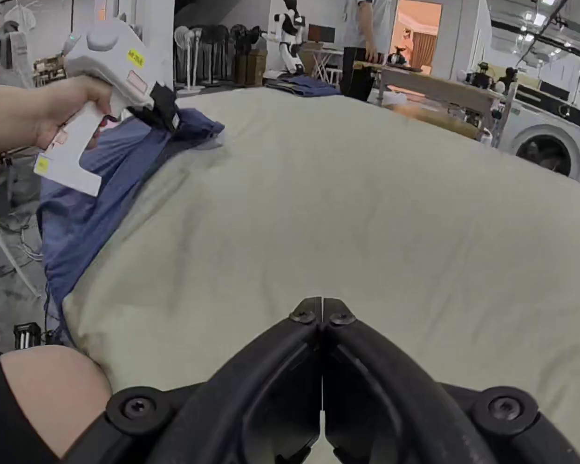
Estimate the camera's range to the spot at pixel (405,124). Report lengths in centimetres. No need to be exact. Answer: Estimated at 79 cm.
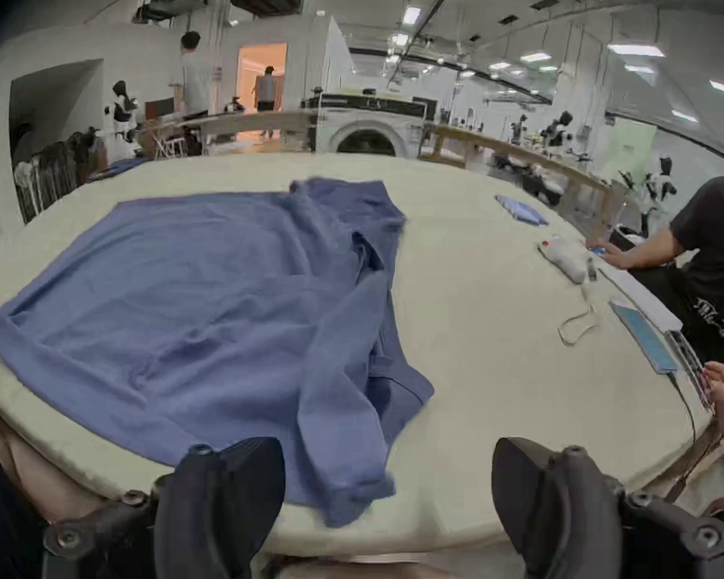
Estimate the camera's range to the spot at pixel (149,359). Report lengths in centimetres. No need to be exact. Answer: Estimated at 18 cm.
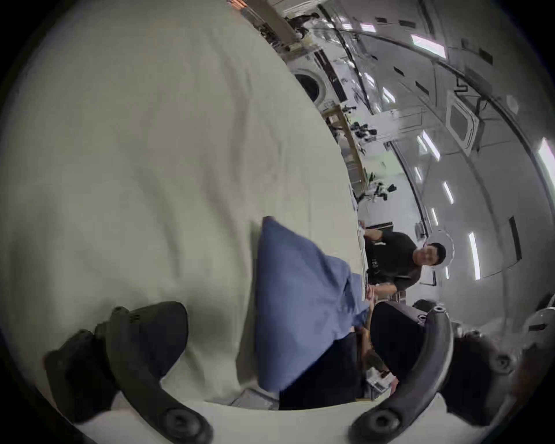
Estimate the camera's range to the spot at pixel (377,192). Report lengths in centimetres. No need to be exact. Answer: Estimated at 374 cm.
